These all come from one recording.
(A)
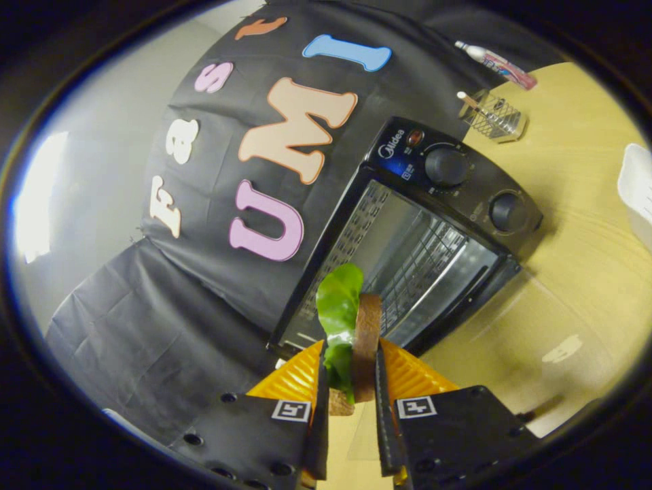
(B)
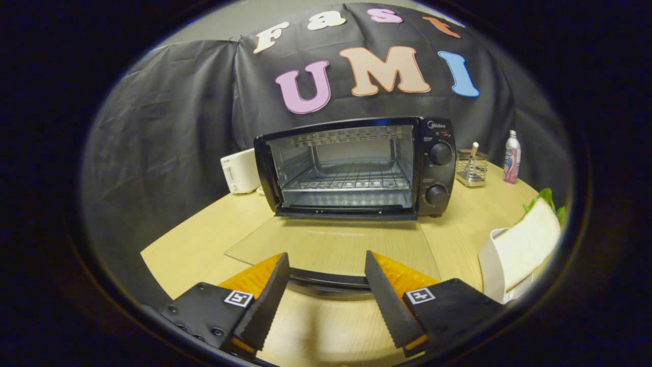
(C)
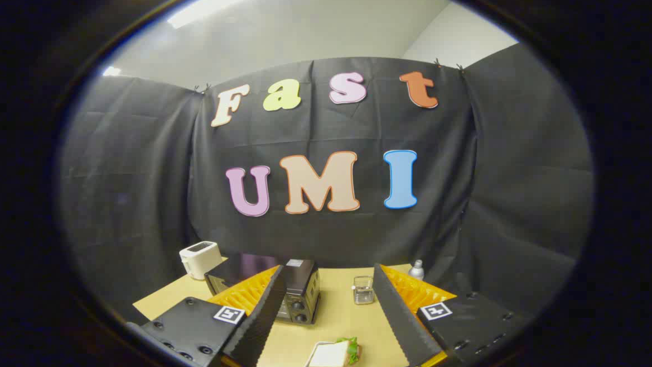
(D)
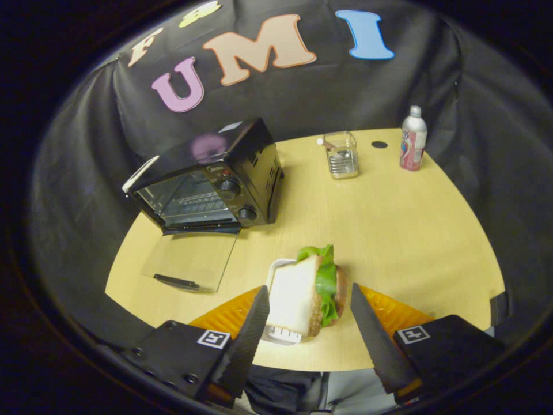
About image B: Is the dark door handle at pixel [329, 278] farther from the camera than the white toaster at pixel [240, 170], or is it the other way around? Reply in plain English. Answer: Of the dark door handle at pixel [329, 278] and the white toaster at pixel [240, 170], the one with the larger depth is the white toaster.
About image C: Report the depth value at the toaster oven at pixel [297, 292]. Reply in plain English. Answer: Along the camera's viewing axis, the toaster oven at pixel [297, 292] is 40.1 cm out.
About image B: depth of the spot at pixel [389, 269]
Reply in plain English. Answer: The depth of the spot at pixel [389, 269] is 10.6 cm.
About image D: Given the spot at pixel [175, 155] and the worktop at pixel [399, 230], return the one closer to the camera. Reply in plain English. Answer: From the camera's viewpoint, the closer of the spot at pixel [175, 155] and the worktop at pixel [399, 230] is the worktop at pixel [399, 230].
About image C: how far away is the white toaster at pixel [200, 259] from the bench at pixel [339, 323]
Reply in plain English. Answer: The estimated distance from the white toaster at pixel [200, 259] to the bench at pixel [339, 323] is 70.4 cm.
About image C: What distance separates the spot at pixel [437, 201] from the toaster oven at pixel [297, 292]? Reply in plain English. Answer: The estimated distance from the toaster oven at pixel [297, 292] to the spot at pixel [437, 201] is 76.4 cm.
